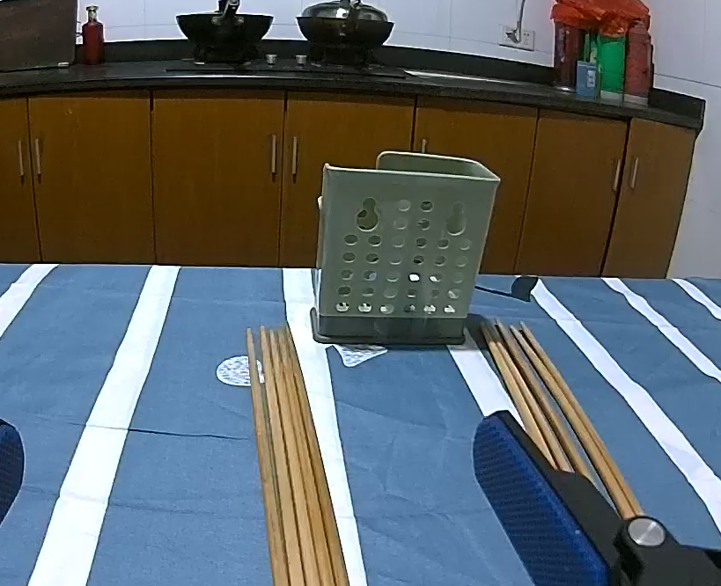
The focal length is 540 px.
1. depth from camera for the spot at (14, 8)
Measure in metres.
1.54
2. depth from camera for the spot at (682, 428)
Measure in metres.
0.36
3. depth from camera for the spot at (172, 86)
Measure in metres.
1.35
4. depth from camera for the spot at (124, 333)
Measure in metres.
0.40
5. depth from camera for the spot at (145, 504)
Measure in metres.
0.26
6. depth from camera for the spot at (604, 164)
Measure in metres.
1.71
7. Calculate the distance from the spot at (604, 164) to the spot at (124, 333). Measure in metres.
1.73
